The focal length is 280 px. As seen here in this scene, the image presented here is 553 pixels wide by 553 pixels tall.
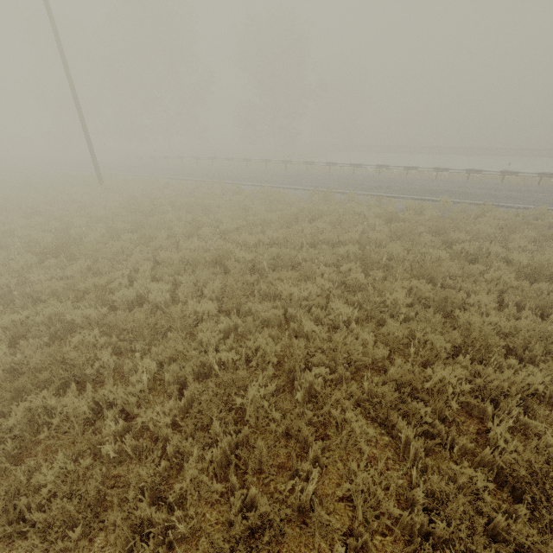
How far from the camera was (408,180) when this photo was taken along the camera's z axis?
19.0 meters

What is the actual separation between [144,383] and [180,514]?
1.97 meters

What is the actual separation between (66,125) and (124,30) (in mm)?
17563

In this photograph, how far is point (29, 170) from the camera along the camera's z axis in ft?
79.8

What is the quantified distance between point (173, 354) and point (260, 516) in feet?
8.81

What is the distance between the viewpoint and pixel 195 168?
961 inches

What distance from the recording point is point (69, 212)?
41.3 ft

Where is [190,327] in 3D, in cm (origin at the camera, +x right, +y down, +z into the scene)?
(-171, 101, 551)

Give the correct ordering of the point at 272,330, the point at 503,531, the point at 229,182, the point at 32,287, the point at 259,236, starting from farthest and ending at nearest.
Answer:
1. the point at 229,182
2. the point at 259,236
3. the point at 32,287
4. the point at 272,330
5. the point at 503,531

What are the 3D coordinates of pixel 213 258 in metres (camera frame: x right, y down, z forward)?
(-1.71, -0.48, 7.54)

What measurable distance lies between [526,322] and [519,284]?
1.61m

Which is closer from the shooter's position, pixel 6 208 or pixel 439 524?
pixel 439 524

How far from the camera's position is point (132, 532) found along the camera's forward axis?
2.72 metres

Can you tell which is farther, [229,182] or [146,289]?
[229,182]

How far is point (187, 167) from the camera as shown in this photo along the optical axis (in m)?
25.6

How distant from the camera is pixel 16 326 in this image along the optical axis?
5426 millimetres

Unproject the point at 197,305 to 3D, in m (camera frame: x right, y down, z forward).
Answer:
(-1.65, 0.60, 5.76)

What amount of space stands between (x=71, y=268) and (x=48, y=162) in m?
31.3

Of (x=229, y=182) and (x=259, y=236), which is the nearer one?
(x=259, y=236)

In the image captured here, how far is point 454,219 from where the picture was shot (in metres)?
11.3

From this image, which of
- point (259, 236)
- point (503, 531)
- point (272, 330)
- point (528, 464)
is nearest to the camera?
point (503, 531)
